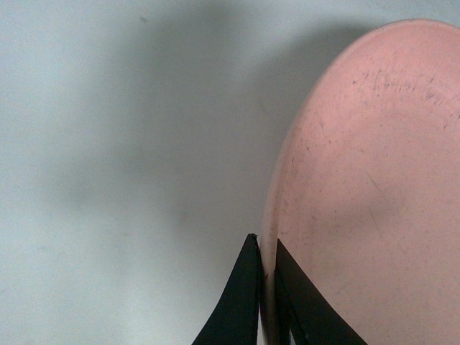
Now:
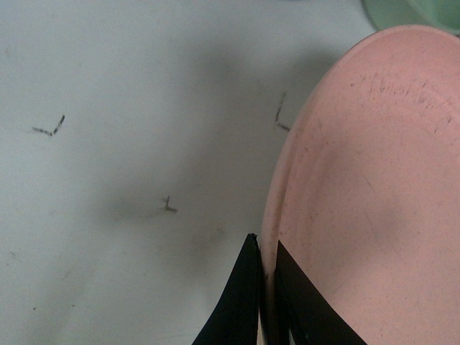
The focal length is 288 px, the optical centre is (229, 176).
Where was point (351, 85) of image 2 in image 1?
moved
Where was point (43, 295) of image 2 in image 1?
out of view
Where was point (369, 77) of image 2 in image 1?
moved
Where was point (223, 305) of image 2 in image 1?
on the gripper
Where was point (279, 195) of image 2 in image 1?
moved
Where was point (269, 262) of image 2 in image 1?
on the gripper
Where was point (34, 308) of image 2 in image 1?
out of view
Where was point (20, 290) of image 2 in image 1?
out of view
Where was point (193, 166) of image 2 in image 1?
out of view
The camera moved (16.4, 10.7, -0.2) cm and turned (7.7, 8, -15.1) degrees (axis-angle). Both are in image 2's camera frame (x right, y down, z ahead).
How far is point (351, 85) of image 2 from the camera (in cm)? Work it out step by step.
In image 1: it moved, so can't triangulate
Depth ≈ 13.9 cm
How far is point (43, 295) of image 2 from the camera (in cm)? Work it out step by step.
In image 1: out of view, so can't triangulate
Depth ≈ 14.8 cm
